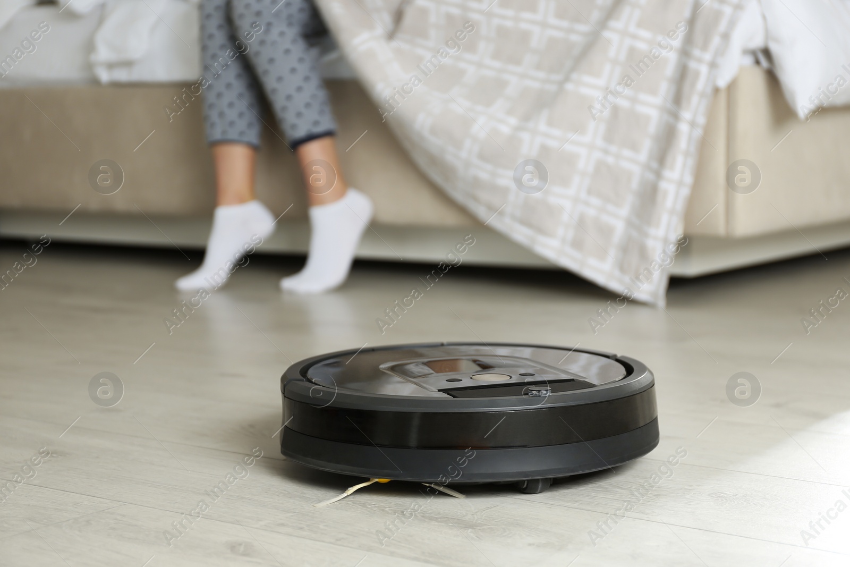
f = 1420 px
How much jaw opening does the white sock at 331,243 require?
Best guess: 0.08 m.
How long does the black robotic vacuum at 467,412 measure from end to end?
About 0.36 m, I think.
